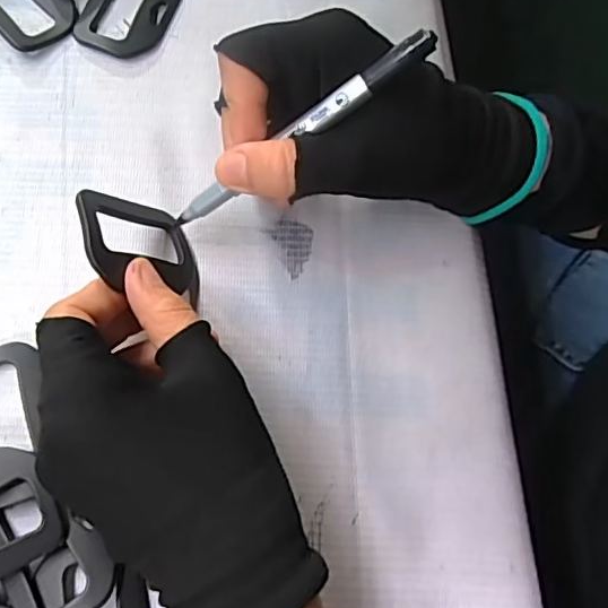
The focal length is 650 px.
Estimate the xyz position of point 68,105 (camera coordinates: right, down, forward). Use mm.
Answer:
(-112, -94, 286)

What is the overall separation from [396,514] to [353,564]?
0.081 ft

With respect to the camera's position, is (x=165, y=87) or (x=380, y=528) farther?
(x=165, y=87)

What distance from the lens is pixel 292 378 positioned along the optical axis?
0.911 feet

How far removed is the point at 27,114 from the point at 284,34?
13.2 centimetres

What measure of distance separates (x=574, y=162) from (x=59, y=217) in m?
0.219

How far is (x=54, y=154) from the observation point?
0.280 m

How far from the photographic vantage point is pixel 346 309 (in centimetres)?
28.8

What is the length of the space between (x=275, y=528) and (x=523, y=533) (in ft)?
0.388

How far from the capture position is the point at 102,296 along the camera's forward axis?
0.227 m

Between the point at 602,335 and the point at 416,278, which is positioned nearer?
the point at 416,278

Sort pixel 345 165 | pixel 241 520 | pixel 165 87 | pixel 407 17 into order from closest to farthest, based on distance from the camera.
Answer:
pixel 241 520 < pixel 345 165 < pixel 165 87 < pixel 407 17

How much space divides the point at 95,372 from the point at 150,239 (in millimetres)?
97

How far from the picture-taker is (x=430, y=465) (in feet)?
0.920

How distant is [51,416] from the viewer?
0.192 meters

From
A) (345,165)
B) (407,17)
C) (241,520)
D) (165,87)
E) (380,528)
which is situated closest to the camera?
(241,520)

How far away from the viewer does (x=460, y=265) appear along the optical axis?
0.304 m

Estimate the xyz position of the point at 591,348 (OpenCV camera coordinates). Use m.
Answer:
(0.175, 0.024, 0.461)

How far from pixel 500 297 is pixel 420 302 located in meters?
0.193

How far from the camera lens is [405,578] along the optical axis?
0.268 metres

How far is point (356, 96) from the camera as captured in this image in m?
0.234

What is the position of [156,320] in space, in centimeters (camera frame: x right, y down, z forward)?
(-5.2, 0.5, 22.5)

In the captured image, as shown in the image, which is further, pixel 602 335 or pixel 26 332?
pixel 602 335
